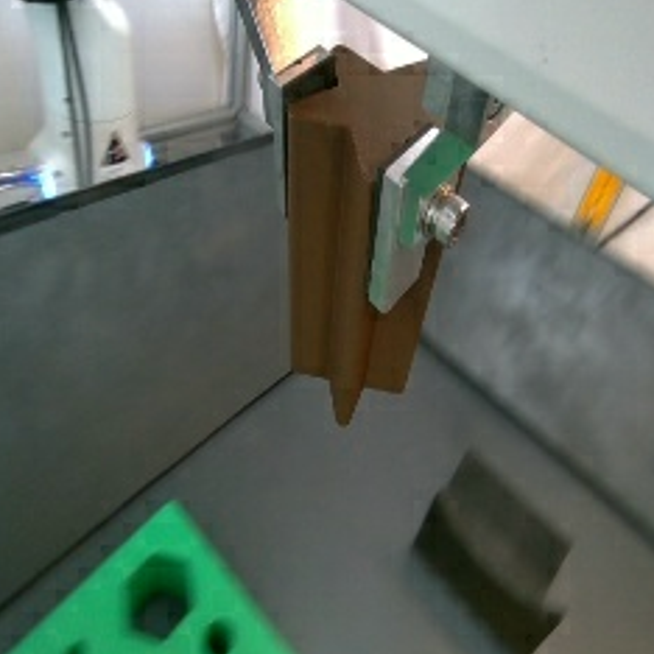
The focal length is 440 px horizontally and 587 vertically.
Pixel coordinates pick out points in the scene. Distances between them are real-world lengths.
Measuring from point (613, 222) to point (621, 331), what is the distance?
0.518 ft

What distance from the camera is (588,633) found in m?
0.429

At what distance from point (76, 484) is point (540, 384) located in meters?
0.539

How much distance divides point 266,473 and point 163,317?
0.533ft

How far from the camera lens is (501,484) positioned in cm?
47.1

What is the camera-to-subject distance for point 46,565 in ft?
1.175

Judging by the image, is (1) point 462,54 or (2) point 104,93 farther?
(2) point 104,93

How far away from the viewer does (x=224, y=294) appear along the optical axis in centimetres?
49.1

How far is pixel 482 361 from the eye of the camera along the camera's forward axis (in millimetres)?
605

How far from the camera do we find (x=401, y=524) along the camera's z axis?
1.506 feet

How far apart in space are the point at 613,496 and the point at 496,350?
0.185 m

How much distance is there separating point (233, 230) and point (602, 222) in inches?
20.61

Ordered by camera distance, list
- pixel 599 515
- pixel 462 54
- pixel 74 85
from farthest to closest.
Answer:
1. pixel 599 515
2. pixel 74 85
3. pixel 462 54

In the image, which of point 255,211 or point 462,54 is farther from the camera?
point 255,211

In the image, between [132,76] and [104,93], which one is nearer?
[104,93]

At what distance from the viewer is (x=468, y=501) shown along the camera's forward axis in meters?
0.481

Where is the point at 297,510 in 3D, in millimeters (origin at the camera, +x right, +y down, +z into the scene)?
(-30, 140, 445)

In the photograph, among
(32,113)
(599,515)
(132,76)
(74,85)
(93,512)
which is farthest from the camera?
(32,113)

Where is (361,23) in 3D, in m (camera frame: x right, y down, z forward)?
(0.062, -0.405, 0.774)

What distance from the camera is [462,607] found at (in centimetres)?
41.9

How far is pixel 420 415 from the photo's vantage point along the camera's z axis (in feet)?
1.829

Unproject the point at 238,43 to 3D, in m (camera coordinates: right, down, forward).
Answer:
(-0.204, -0.493, 1.000)

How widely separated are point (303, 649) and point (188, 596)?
102 millimetres
